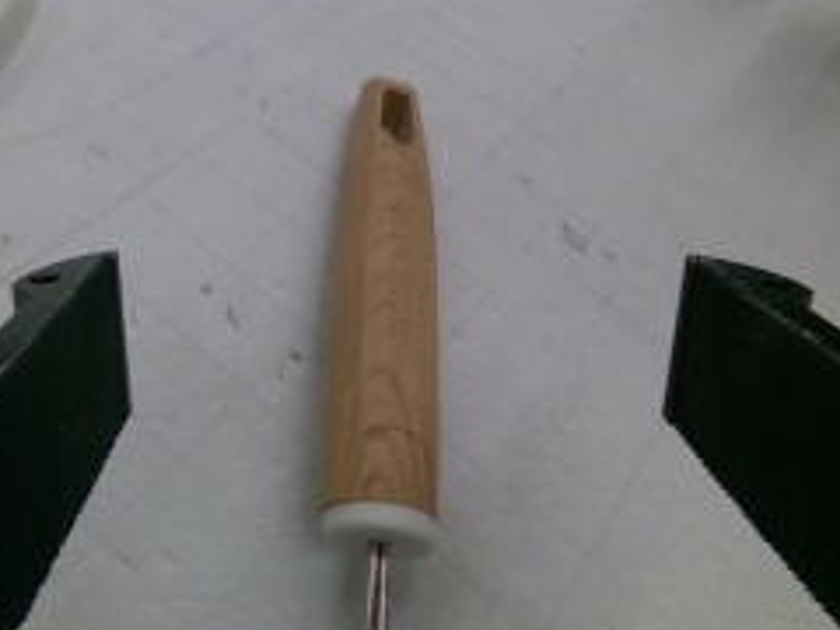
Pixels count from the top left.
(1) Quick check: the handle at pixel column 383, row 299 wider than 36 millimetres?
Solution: no
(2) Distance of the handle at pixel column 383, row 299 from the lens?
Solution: approx. 15.2 centimetres
